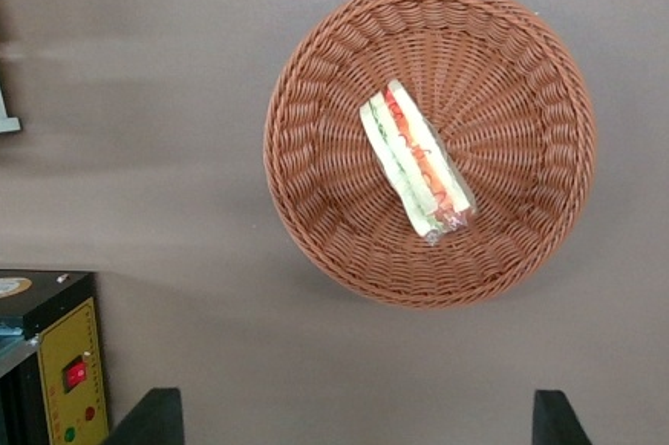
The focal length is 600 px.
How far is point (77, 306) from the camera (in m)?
0.58
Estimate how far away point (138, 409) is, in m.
0.13
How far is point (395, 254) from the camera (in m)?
0.59
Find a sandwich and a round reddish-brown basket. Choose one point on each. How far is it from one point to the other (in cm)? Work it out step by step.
Sandwich: at (415, 162), depth ≈ 48.1 cm
Round reddish-brown basket: at (525, 246), depth ≈ 55.7 cm
Gap across the image ≈ 12.7 cm
Depth gap = 55.7 - 48.1 = 7.6 cm
Distance = sqrt(gap across the image^2 + depth gap^2) = sqrt(12.7^2 + 7.6^2) = 14.8 cm
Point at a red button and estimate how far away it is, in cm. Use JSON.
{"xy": [72, 372], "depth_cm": 57.0}
